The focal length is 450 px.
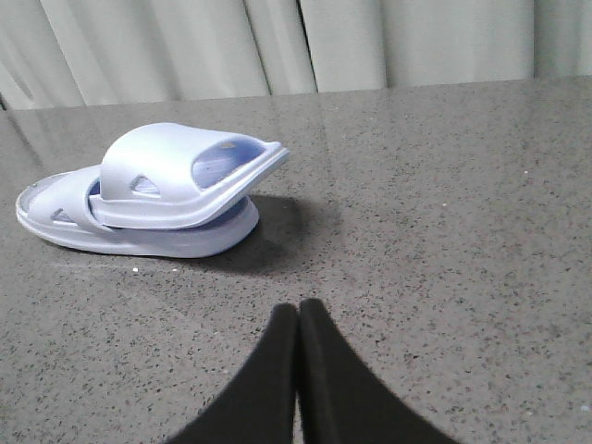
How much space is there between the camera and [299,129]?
531 mm

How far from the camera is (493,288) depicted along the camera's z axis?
0.897 ft

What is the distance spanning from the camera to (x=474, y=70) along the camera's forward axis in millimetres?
534

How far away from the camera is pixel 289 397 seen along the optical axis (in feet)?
0.240

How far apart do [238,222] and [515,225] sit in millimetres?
202

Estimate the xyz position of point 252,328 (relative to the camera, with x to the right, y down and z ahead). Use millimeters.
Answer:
(-29, 73, 286)

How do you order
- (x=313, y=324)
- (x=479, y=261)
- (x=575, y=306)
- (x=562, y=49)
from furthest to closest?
1. (x=562, y=49)
2. (x=479, y=261)
3. (x=575, y=306)
4. (x=313, y=324)

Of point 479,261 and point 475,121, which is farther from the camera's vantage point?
point 475,121

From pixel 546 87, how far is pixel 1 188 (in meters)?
0.654

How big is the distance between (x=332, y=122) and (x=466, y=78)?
0.560 feet

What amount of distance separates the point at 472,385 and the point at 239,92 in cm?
55.4

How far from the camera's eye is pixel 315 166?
1.474ft

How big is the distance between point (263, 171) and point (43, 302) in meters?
0.209

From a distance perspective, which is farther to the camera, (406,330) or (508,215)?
(508,215)

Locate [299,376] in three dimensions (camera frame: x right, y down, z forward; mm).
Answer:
(0, 32, 89)

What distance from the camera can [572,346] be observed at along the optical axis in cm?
23.1

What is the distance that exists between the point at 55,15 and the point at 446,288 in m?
0.724

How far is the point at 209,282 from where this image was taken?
333 mm

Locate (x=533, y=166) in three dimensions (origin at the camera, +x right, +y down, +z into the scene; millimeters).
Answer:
(190, -38, 371)

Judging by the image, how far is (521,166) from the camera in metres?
0.375

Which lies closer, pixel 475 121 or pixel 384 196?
pixel 384 196

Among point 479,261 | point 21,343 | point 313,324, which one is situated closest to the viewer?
point 313,324

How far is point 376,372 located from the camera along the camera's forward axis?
241 mm
